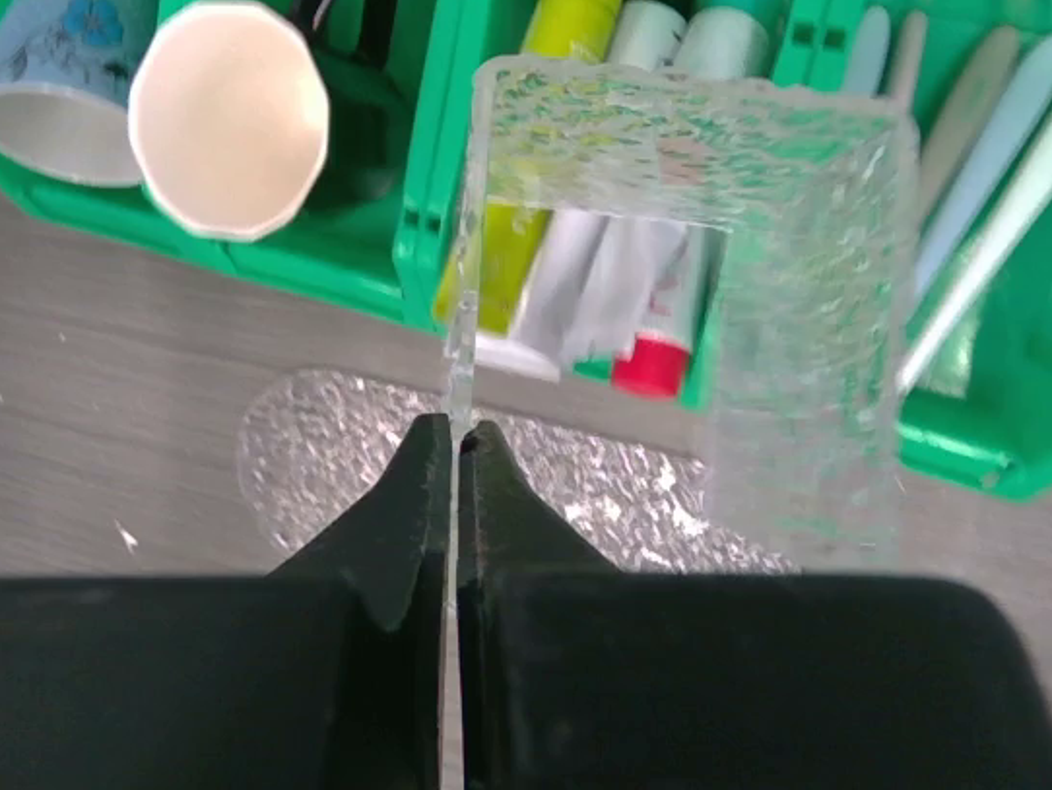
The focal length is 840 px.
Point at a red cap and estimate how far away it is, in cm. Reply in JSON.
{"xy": [647, 373], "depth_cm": 31.1}
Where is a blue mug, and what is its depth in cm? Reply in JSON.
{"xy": [82, 14], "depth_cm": 34.9}
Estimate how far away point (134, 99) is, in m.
0.309
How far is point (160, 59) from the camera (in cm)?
30.5
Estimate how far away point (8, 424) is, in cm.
52.4
